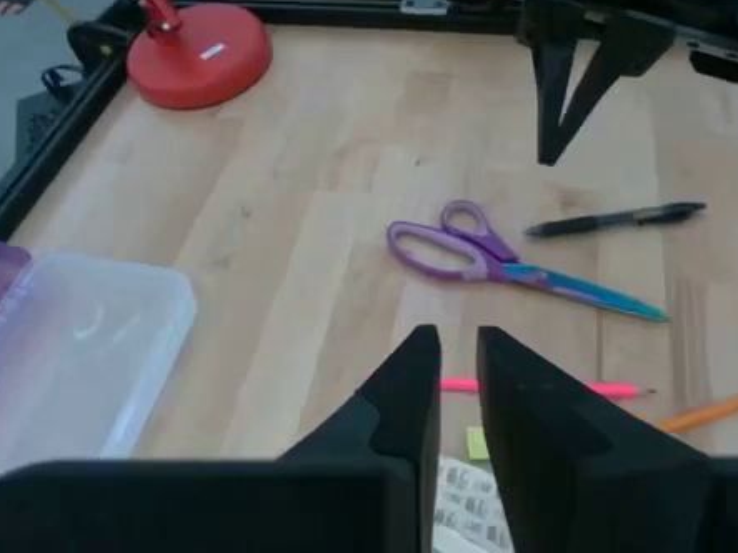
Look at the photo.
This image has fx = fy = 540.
> What direction, left or right, puts the gripper in line with the black pen at pixel <675, 212>? Answer in a sentence.
To grasp the black pen at pixel <675, 212>, the jaws have to slide right.
> gripper pushed 4 inches where it points... still short of the pink pencil at pixel <460, 385>?
Yes.
> How far is the scissors at pixel <497, 267> laterally from where the fingertips are? Answer in a sentence.
I need to move sideways to line up with the scissors at pixel <497, 267>, and the move is 2 inches to the right.
> If we only count the gripper's forward direction, how far is the black pen at pixel <675, 212> from the fingertips? Answer in a sentence.
Depth-wise, along the approach, the black pen at pixel <675, 212> lies in front of the fingers by 12 inches.
> Which way to the pink pencil at pixel <460, 385> from the tool tip, left or right? Answer in a sentence.
Relative to my fingers, the pink pencil at pixel <460, 385> is on my right.
> As the gripper's camera sees it, which way, up or down, to aim at the pink pencil at pixel <460, 385>? Answer in a sentence.
The gripper, to aim squarely at the pink pencil at pixel <460, 385>, must move in the image down.
> Say the depth of the scissors at pixel <497, 267>. Answer in a sentence.
The range from the camera to the scissors at pixel <497, 267> is 16 inches.
